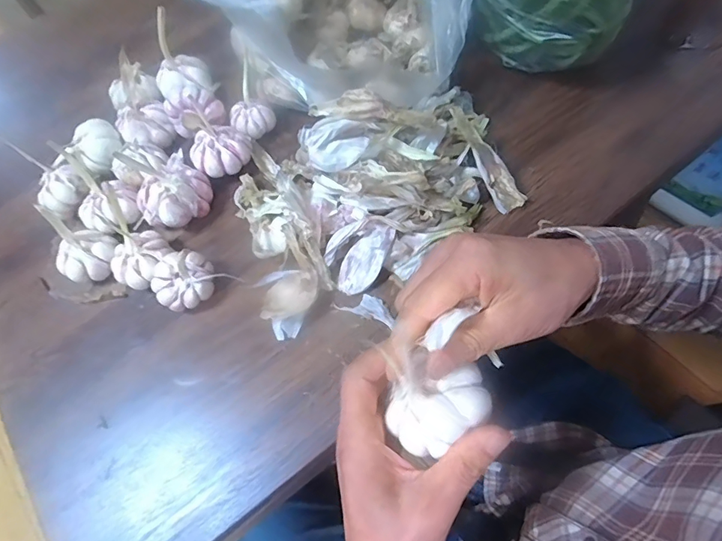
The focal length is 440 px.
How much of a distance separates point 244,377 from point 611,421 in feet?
1.370

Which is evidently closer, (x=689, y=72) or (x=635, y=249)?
(x=635, y=249)

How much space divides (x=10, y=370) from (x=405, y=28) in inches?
19.74

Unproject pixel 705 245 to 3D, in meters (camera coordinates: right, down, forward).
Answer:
(0.231, -0.017, 0.280)

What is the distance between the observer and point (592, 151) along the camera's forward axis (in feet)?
1.386

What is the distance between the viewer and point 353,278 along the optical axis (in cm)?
38.9

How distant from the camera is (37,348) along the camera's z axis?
1.370 feet

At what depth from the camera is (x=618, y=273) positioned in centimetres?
24.2

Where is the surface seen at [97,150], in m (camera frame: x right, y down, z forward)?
(-0.256, -0.118, 0.459)

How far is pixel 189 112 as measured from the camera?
45.3 centimetres

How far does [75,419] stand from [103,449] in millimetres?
36

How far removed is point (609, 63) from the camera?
0.456 metres

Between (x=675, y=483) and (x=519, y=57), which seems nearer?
(x=675, y=483)

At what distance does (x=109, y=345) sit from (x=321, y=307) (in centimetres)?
18.8

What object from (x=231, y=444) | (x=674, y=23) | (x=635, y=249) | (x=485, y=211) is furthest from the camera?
(x=674, y=23)

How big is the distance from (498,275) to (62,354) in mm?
383

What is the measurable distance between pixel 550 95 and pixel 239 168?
33.5cm

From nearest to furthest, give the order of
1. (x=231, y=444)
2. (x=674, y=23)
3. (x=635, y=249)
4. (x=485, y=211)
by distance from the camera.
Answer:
(x=635, y=249) < (x=231, y=444) < (x=485, y=211) < (x=674, y=23)

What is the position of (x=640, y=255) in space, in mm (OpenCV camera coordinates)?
(168, -9, 254)

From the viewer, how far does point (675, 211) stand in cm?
113.4

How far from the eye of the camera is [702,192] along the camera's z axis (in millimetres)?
1030

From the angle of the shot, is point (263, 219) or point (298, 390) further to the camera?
point (263, 219)

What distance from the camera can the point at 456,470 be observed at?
0.225m
